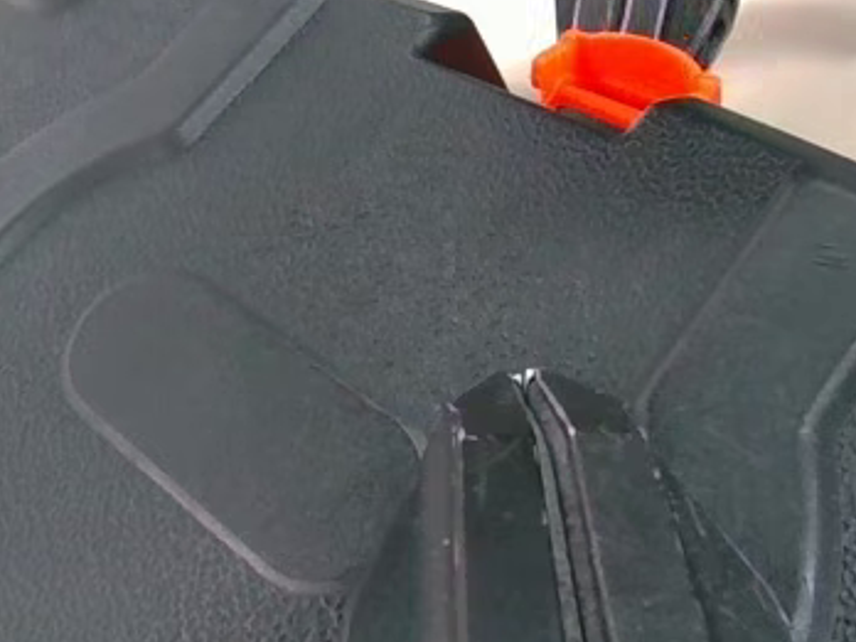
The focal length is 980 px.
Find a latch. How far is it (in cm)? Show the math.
Position in the image: (623, 72)
Endpoints: (532, 65), (721, 97)
Size in the image = √((721 - 532)² + (97 - 65)²) = 192 px
Real size ≈ 2.7 cm
Distance from the camera = focal length × real size / size in the image = 980 × 2.7 / 192 = 13.8 cm
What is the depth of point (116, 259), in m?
0.14
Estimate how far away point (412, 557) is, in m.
0.07
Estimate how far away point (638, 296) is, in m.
0.11
